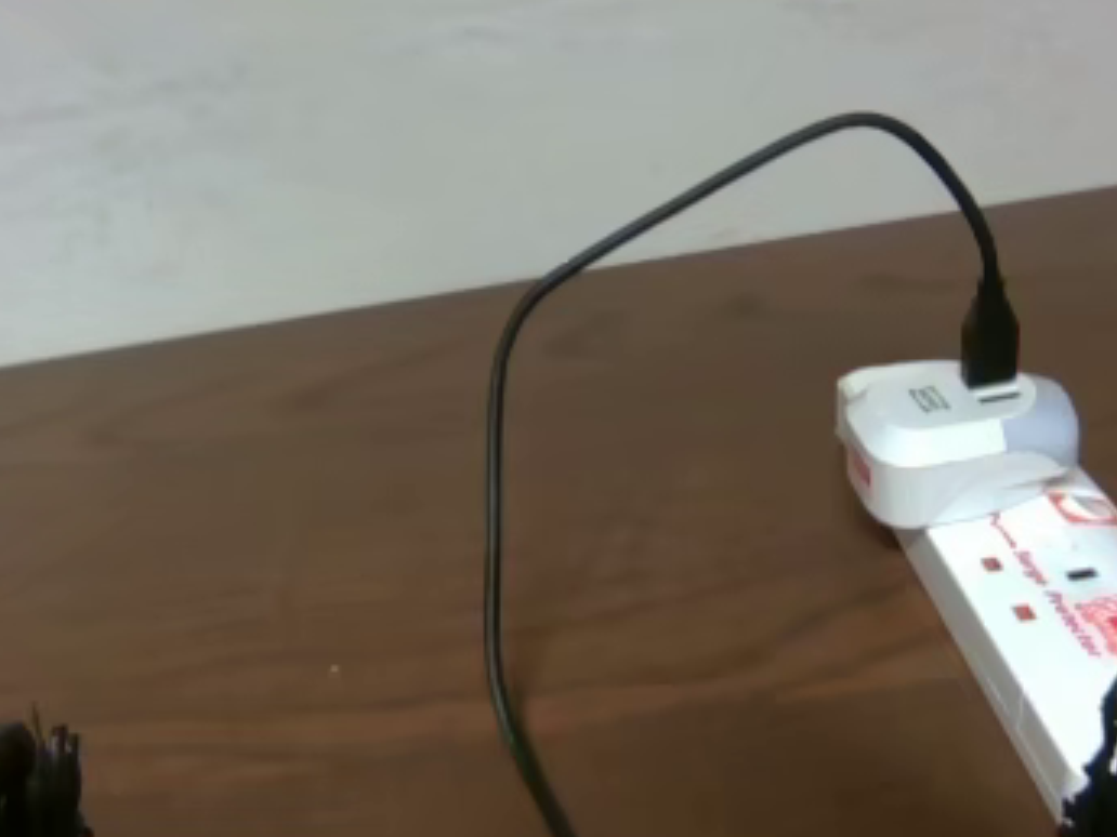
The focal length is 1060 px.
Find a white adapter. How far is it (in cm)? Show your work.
Position in the image: (953, 449)
Edges: (850, 451), (1076, 429)
Size in pixels = √((1076 − 850)² + (451 − 429)²) = 227 px
Physical size ≈ 7.4 cm
Depth = focal length × physical size / size in pixels = 1060 × 7.4 / 227 = 34.6 cm
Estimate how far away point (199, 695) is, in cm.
36.4
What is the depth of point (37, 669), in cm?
38.9
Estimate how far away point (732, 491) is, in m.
0.414
